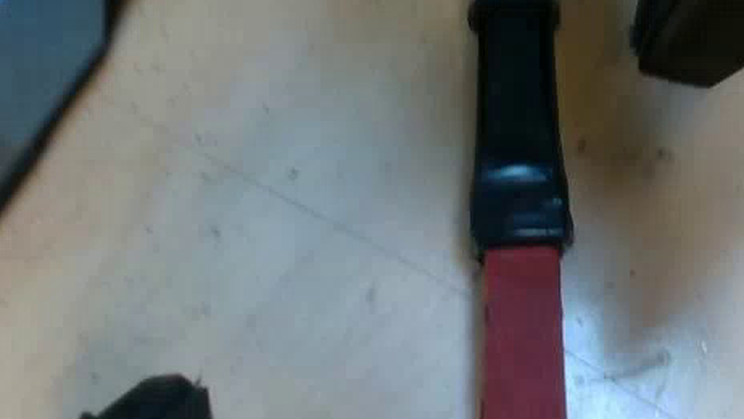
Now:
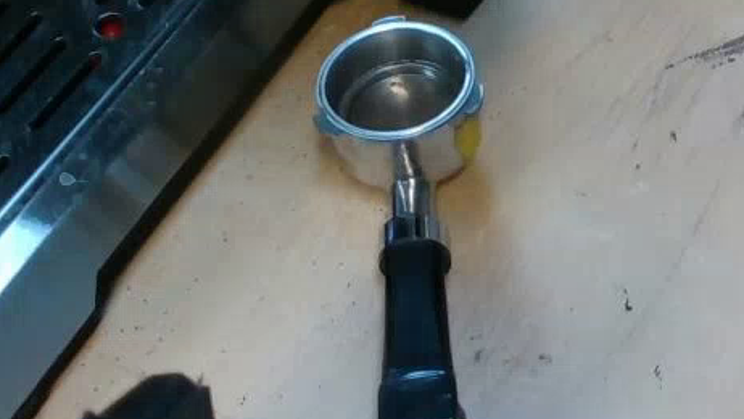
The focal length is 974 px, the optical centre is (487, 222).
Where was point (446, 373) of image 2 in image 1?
[556, 172]
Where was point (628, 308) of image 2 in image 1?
out of view
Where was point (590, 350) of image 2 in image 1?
[721, 149]
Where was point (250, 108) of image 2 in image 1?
out of view
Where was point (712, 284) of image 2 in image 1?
out of view
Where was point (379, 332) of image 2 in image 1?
[461, 103]
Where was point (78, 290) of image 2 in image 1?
[79, 16]
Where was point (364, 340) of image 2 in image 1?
[443, 111]
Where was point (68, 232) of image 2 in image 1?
out of view
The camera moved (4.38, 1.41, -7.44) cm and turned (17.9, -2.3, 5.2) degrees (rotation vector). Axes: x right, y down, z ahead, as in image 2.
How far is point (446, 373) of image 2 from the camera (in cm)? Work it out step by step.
Same point in image 1: (556, 172)
Lens distortion: small
With the camera's turn undone = (556, 172) rotated by (-17.9, 2.3, -5.2) degrees = (608, 474)
Parallax in x = 608 − 446 = 162 px
Pixels from centre = 608 − 487 = 121 px
Depth = (focal length × move right − pixels from centre × move ahead) ÷ parallax = (974 × 4.38 − 121 × (-7.44)) ÷ 162 = (4266.12 − (-900.24)) ÷ 162 = 5166.36 ÷ 162 = 31.9 cm
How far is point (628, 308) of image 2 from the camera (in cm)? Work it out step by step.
Same point in image 1: out of view, so can't triangulate
Depth ≈ 35.5 cm
